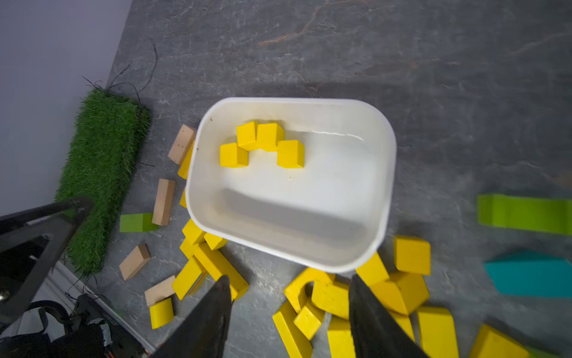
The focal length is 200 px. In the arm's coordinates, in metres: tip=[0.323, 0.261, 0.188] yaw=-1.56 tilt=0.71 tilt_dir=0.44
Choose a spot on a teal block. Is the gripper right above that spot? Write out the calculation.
Teal block: at (517, 274)
Where the gripper would land: (334, 239)
Offset right in the picture ≈ 0.168 m
Offset up in the picture ≈ -0.019 m
Picture right, in the arm's axes = (cos(yaw), sin(yaw)) = (cos(-1.56), sin(-1.56)) = (0.011, -1.000)
Picture up, in the arm's axes = (-sin(yaw), cos(yaw)) = (1.000, 0.011)
Move = offset right × picture right + offset up × picture up = 0.168 × (0.011, -1.000) + (-0.019) × (1.000, 0.011) = (-0.017, -0.168) m
Goal = tip + move = (0.323, 0.261) + (-0.017, -0.168) = (0.306, 0.093) m
Distance to move = √((-0.017)² + (-0.168)²) = 0.169 m
Lined up (within 0.02 m)? 0.169 ≥ 0.02, so no
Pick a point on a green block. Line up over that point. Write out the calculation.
Green block: at (134, 223)
Where the gripper would land: (334, 239)
Offset right in the picture ≈ -0.338 m
Offset up in the picture ≈ 0.013 m
Picture right, in the arm's axes = (cos(yaw), sin(yaw)) = (cos(-1.56), sin(-1.56)) = (0.011, -1.000)
Picture up, in the arm's axes = (-sin(yaw), cos(yaw)) = (1.000, 0.011)
Move = offset right × picture right + offset up × picture up = -0.338 × (0.011, -1.000) + 0.013 × (1.000, 0.011) = (0.009, 0.338) m
Goal = tip + move = (0.323, 0.261) + (0.009, 0.338) = (0.332, 0.599) m
Distance to move = √(0.009² + 0.338²) = 0.338 m
Lined up already (within 0.02 m)? 0.338 ≥ 0.02, so no
